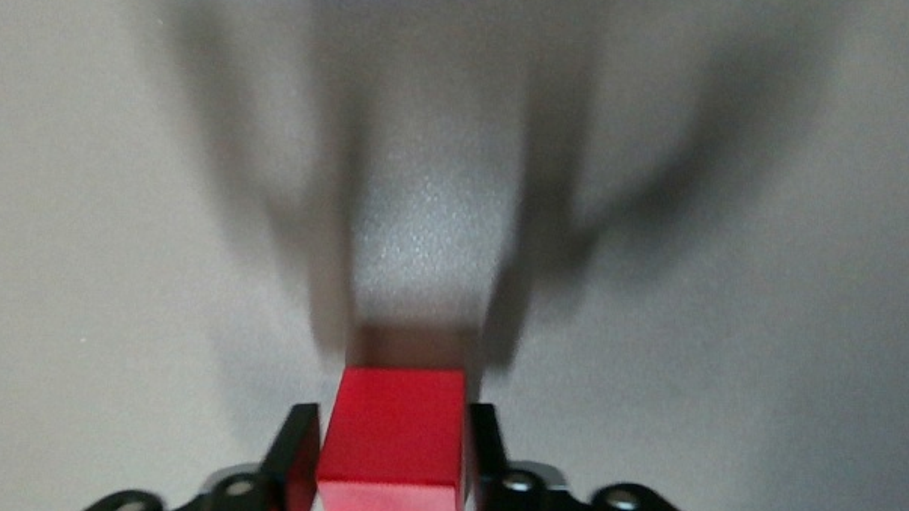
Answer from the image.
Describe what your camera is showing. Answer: My black gripper fingers are on either side of a red block at the bottom of the view, with blurry dark shadows spread across a plain pale grey surface.
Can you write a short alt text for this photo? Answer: A red block between two black gripper fingers over a plain grey surface.
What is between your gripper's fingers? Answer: A red block is between them.
